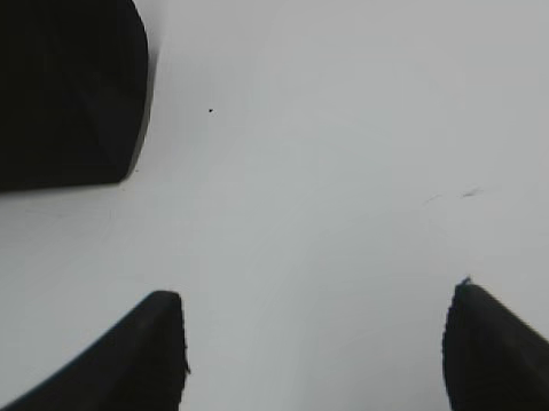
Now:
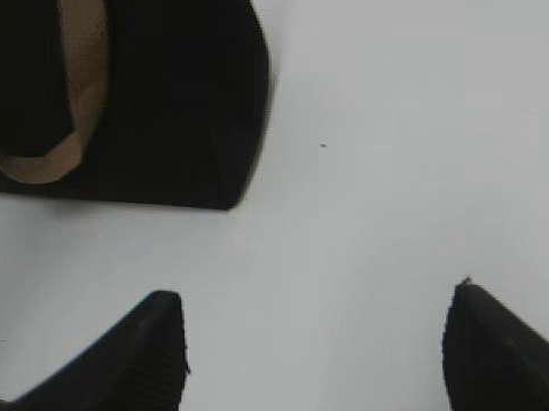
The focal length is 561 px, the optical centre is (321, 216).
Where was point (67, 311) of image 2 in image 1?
out of view
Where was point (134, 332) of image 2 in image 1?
on the gripper
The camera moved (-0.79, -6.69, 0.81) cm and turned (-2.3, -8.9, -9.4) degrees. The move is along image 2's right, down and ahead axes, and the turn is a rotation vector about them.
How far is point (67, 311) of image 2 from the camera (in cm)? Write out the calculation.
In image 1: out of view, so can't triangulate
Estimated depth ≈ 41.2 cm
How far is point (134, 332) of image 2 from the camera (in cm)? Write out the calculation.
In image 1: it moves with the camera, so can't triangulate
Estimated depth ≈ 9.8 cm
